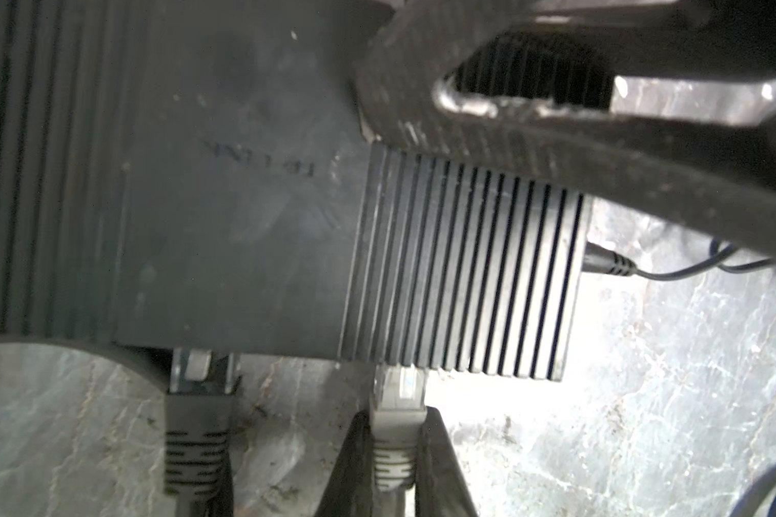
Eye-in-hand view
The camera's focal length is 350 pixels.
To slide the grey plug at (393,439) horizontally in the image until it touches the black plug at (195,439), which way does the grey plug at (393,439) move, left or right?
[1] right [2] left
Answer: [2] left
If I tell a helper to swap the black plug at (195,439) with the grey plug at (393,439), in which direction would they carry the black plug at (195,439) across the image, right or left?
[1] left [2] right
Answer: [2] right
